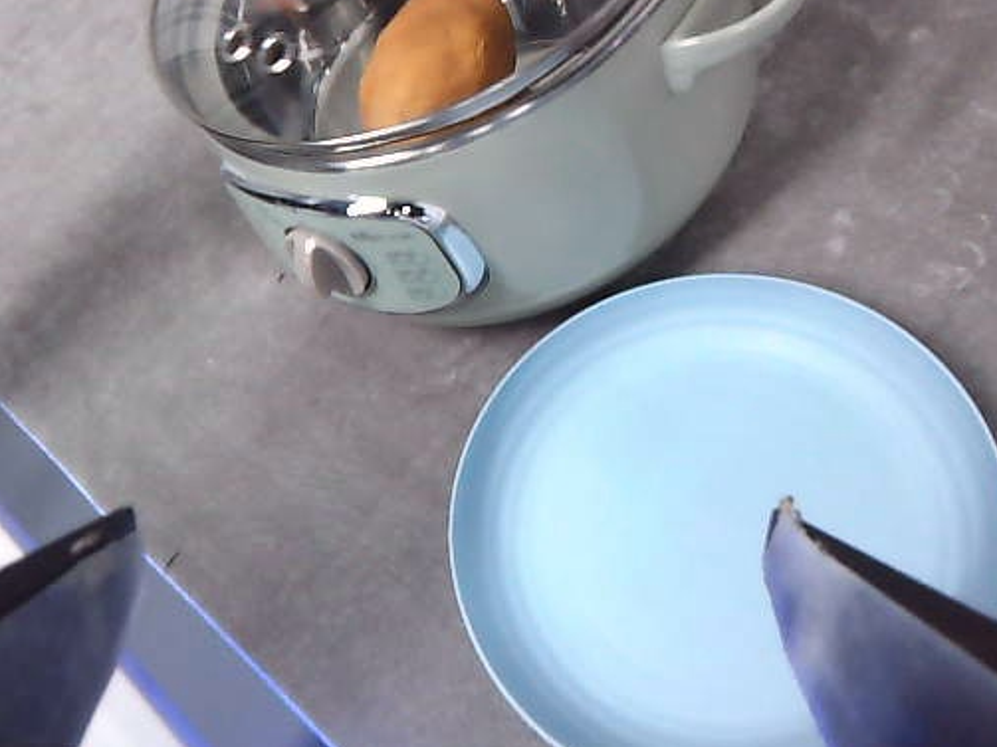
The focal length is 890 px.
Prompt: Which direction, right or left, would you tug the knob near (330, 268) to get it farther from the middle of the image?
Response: Left

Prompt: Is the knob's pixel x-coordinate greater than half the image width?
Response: No

